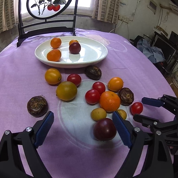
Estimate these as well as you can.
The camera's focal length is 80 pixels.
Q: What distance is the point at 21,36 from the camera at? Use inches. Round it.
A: 12 inches
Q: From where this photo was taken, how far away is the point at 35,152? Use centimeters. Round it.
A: 4 centimeters
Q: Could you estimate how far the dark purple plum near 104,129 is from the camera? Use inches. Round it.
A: 4 inches
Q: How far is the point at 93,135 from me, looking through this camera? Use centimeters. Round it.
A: 13 centimeters
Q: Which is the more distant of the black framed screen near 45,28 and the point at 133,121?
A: the black framed screen near 45,28
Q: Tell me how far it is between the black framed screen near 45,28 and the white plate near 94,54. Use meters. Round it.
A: 0.37 meters
